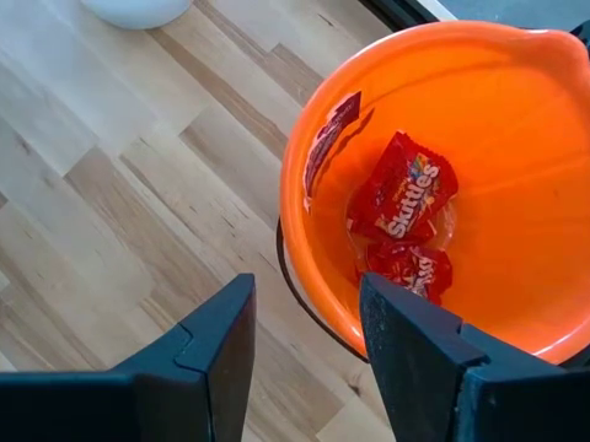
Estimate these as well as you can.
Input: What's the distance from my viewpoint to pixel x=536, y=243 in cm? Answer in a sentence.
Output: Relative to the camera, pixel x=536, y=243 sits at a depth of 23.5 cm.
Input: how far is pixel x=427, y=102 from the orange bucket at x=563, y=160 in real life
Answer in cm. Answer in a sentence.
Output: The vector from the orange bucket at x=563, y=160 to pixel x=427, y=102 has a length of 7.8 cm.
Input: Is pixel x=107, y=166 less than 50 cm from the camera?
Output: yes
Input: Could you estimate how far the orange bucket at x=563, y=160 is from the camera in cm? Answer in a sentence.
Output: The estimated depth of the orange bucket at x=563, y=160 from the camera is 21.6 cm.
